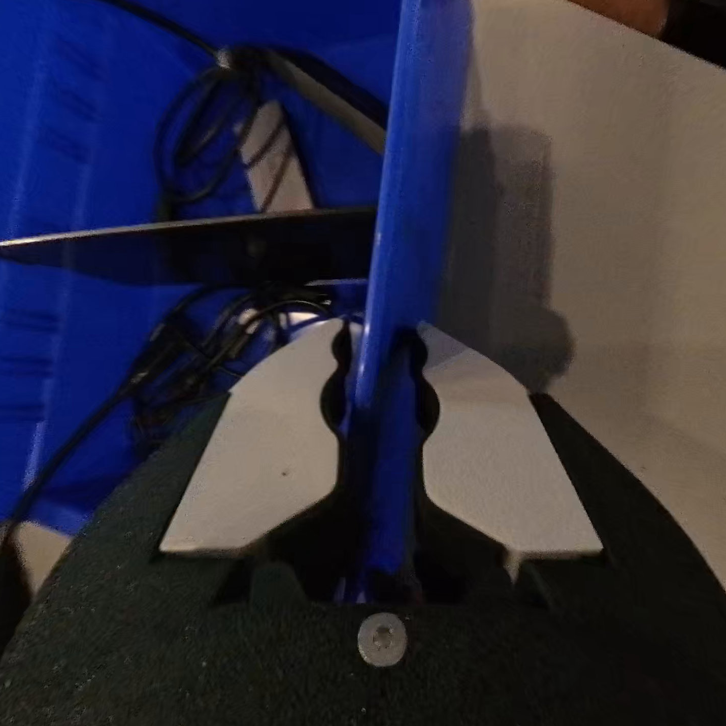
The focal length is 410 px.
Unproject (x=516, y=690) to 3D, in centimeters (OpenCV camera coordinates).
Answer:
(1.7, 3.5, 4.4)

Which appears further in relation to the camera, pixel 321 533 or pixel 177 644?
pixel 321 533

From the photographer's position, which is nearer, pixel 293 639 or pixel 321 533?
pixel 293 639

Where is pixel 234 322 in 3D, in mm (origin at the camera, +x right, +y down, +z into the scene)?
(-70, -23, 232)

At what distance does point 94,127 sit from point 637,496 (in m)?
0.292

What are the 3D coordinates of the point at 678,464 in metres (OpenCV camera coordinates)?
(0.122, 0.039, 0.152)

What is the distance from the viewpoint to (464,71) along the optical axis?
7.17 inches

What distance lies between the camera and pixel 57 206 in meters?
0.218

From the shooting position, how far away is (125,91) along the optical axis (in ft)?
0.780

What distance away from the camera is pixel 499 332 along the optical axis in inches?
7.23

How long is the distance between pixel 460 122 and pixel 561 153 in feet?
0.161

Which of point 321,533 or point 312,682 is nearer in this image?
point 312,682

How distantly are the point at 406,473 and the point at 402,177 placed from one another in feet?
0.342

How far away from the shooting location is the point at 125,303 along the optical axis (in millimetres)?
247

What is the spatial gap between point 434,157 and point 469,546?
0.125 meters

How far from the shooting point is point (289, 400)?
0.304 feet

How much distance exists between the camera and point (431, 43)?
0.117m

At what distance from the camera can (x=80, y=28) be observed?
8.66 inches

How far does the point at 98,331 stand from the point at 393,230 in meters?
0.206

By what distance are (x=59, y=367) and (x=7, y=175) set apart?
95 mm

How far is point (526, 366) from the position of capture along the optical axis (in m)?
0.177
